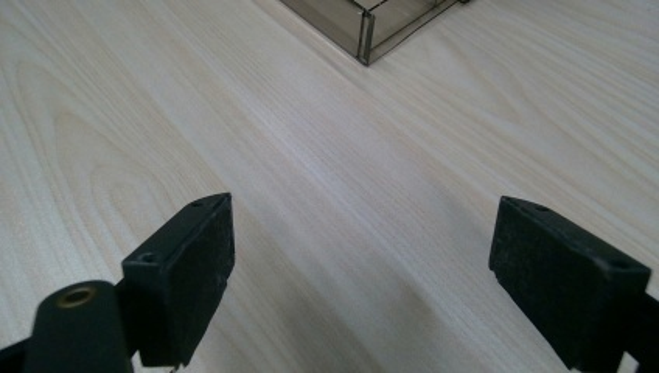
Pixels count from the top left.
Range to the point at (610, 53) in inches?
7.8 inches.
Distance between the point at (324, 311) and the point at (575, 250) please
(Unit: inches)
Close to 3.3 inches.
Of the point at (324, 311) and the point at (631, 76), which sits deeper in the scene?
The farther one is the point at (631, 76).
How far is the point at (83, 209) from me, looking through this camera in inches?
Looks like 5.4 inches.
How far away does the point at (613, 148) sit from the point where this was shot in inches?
The camera is 6.6 inches from the point at (613, 148).
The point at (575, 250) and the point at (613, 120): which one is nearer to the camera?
That's the point at (575, 250).
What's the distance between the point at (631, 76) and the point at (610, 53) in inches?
~0.7 inches
